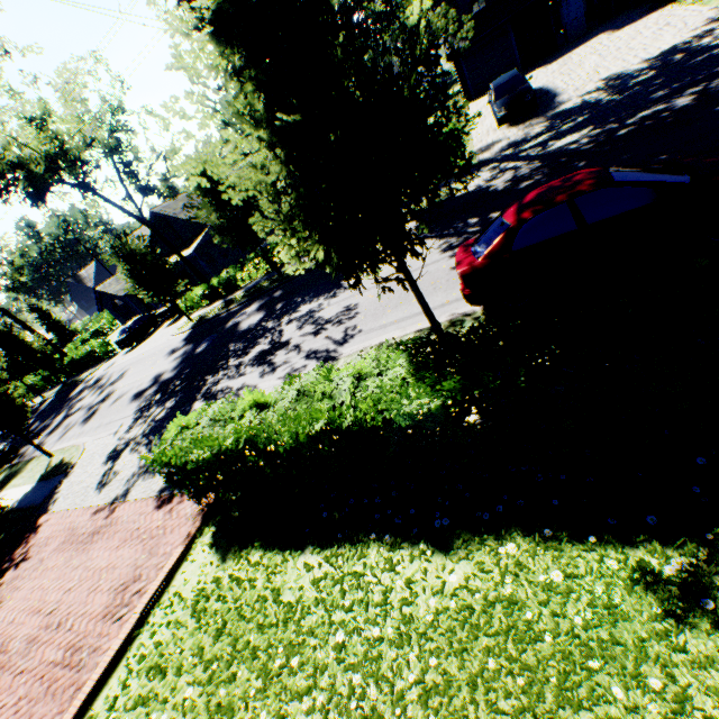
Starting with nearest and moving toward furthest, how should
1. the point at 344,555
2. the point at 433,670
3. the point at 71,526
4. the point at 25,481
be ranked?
the point at 433,670, the point at 344,555, the point at 71,526, the point at 25,481

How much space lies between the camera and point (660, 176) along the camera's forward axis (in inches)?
219

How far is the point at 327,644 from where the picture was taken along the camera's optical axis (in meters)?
3.89

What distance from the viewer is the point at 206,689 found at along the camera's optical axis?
4129 millimetres

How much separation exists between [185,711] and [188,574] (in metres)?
2.35

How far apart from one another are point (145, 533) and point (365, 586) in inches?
241

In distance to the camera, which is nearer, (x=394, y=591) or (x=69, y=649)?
(x=394, y=591)

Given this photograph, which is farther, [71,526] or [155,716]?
[71,526]

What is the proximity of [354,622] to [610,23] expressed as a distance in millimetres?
32538

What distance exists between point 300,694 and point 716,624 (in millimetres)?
3648

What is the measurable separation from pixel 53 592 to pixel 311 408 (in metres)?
7.84

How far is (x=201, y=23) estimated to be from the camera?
391 cm

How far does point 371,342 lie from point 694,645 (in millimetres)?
7461

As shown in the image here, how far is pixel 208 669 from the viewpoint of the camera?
4375mm

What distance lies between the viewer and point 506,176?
13445mm

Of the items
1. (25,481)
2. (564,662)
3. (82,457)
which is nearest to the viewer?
(564,662)

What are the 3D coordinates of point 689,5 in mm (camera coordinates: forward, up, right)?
(16344, 16114, 14990)

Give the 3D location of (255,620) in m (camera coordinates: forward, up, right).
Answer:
(4.58, -3.33, -1.32)

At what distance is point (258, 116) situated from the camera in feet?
14.4

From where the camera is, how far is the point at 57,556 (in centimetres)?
898

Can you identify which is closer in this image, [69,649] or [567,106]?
[69,649]

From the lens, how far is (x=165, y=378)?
1705cm

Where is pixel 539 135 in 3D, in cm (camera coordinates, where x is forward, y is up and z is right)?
(1521, 948, 763)
